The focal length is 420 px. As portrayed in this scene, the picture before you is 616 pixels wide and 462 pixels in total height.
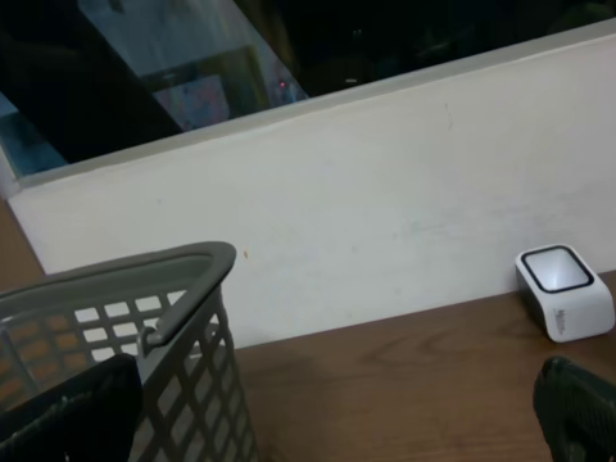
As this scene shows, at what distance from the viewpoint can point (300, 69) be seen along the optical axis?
0.647 m

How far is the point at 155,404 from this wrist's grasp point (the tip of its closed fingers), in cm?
17.3

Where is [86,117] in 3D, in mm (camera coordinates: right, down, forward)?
(-366, -188, 711)

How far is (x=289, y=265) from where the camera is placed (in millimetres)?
700

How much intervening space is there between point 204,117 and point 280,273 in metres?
0.285

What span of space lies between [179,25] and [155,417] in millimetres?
601

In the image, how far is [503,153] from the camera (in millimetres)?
607

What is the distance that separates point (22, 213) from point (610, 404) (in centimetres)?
83.7

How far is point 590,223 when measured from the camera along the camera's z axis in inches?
24.71

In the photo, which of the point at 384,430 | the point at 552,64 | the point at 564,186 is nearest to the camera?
the point at 384,430

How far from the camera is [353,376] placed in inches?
23.18

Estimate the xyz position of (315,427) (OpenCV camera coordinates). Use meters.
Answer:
(0.009, 0.246, 0.517)

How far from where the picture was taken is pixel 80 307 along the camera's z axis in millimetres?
428

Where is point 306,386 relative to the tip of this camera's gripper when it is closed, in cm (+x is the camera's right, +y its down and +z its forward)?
(-0.7, 19.0, 50.3)

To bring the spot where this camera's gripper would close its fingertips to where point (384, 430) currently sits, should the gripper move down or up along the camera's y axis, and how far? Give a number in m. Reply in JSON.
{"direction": "down", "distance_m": 0.200}

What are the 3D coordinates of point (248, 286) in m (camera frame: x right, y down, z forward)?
(-0.100, 0.095, 0.720)

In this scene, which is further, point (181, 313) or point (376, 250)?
point (376, 250)

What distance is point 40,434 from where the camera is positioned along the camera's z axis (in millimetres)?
71

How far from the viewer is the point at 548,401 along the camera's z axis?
0.282 ft

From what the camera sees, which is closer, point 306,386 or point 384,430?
point 384,430

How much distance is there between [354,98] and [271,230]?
244 mm

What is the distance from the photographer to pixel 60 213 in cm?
71.1

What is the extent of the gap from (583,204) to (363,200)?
1.123 feet

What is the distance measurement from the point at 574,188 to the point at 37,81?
87.1 centimetres

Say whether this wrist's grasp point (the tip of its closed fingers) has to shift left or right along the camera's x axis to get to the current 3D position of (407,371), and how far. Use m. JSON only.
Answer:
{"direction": "right", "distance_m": 0.132}

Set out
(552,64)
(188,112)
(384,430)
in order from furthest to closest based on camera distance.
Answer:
(188,112) → (552,64) → (384,430)

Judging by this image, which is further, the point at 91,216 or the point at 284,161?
the point at 91,216
